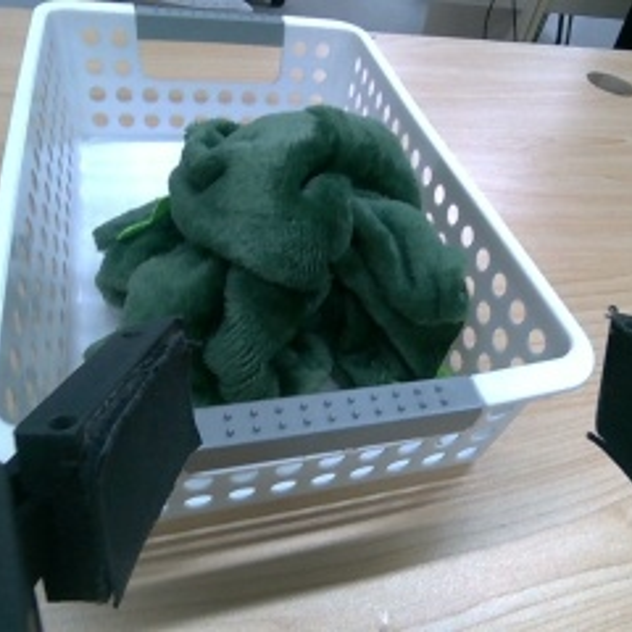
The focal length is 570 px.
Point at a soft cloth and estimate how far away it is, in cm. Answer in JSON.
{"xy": [288, 251], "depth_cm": 16.7}
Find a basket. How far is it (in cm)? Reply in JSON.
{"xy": [101, 114], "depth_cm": 31.8}
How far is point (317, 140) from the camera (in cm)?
19.1
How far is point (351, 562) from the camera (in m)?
0.193
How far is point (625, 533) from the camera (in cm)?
21.8
